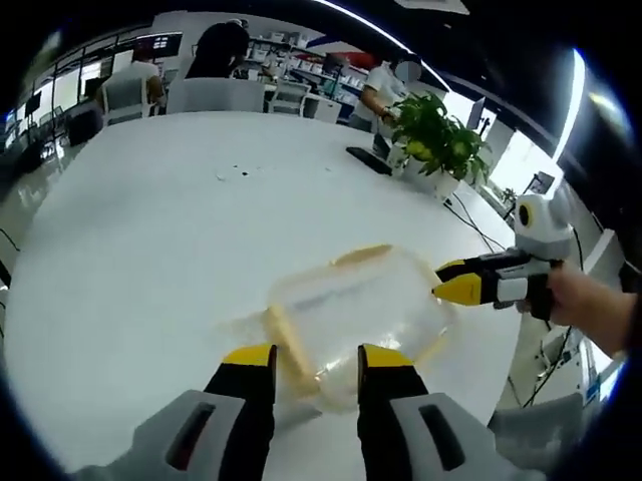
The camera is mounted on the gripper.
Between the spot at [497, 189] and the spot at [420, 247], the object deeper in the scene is the spot at [497, 189].
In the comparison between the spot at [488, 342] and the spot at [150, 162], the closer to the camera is the spot at [488, 342].
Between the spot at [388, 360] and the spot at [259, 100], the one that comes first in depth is the spot at [388, 360].
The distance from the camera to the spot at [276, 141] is 53 cm.
